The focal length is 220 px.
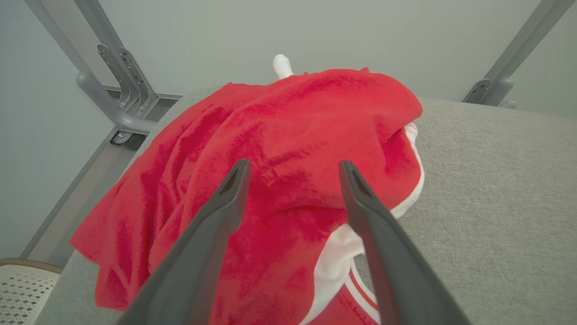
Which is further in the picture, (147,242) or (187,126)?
(187,126)

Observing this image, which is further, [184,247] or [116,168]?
[116,168]

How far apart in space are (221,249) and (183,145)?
142 millimetres

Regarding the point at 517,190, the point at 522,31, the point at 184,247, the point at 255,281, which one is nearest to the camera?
the point at 184,247

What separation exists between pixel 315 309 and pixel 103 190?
0.729 m

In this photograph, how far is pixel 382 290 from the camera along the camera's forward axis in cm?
6.2

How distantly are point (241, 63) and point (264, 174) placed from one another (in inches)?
21.34

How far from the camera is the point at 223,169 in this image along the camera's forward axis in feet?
0.465

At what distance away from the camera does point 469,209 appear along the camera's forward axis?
0.630ft

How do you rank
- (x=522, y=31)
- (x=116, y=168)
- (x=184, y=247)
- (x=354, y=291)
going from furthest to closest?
1. (x=116, y=168)
2. (x=522, y=31)
3. (x=354, y=291)
4. (x=184, y=247)

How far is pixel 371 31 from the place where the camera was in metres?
0.491

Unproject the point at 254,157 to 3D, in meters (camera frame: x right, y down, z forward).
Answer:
(-0.023, 0.002, 0.148)

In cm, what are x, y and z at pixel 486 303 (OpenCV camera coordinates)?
(14.4, 10.8, 15.0)

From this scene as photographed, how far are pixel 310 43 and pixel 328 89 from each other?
40.4cm

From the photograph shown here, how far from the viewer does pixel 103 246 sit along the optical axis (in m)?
0.165

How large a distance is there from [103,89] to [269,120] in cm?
66.5

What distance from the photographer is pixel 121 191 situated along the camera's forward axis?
174 mm

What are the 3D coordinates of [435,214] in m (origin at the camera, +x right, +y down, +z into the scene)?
(0.129, 0.052, 0.190)

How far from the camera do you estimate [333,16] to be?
47.8 cm

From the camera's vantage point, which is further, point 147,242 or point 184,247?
point 147,242

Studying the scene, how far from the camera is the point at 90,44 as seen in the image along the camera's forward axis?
601 millimetres

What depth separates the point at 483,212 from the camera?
191mm

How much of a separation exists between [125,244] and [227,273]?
89 millimetres
